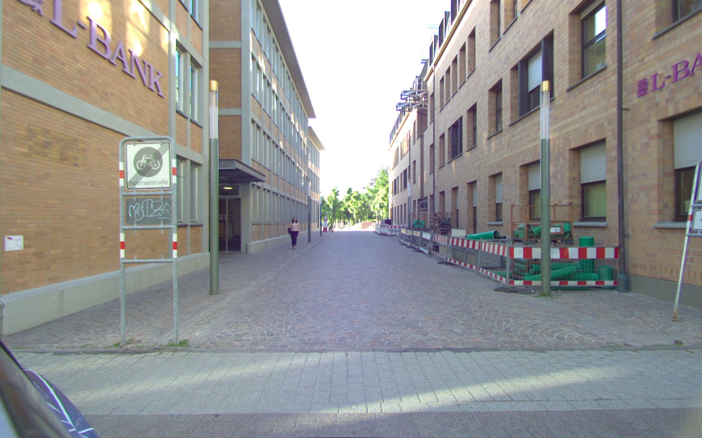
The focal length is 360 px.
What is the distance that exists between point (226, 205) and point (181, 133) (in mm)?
12039

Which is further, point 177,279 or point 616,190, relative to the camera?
point 177,279

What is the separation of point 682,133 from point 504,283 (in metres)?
4.54

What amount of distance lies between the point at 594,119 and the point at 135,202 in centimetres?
1138

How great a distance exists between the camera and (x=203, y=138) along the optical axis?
12268 millimetres

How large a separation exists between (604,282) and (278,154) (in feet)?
67.8

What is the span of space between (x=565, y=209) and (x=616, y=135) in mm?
2566

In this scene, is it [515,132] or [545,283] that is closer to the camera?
[545,283]

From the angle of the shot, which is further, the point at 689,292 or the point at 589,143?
the point at 589,143

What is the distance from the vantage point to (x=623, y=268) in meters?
8.12

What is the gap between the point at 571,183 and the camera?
1027 cm

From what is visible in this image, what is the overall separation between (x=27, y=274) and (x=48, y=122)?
7.87 feet

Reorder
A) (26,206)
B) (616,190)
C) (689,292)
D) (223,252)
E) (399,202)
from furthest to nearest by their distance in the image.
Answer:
1. (399,202)
2. (223,252)
3. (616,190)
4. (689,292)
5. (26,206)

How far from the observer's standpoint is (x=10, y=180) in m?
5.31

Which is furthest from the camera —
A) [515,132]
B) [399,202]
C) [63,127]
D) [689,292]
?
[399,202]

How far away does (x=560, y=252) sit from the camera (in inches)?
319

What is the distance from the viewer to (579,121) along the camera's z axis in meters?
9.84

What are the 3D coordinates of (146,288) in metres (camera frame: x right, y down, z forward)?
(-4.59, 1.58, 8.40)

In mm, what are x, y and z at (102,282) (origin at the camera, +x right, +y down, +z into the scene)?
(-4600, 1192, 6915)

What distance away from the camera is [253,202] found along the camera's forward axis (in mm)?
18948

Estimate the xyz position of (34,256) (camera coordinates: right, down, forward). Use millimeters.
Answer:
(-4856, 595, 5701)

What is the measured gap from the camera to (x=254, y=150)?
1900 centimetres

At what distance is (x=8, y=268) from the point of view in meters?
5.27
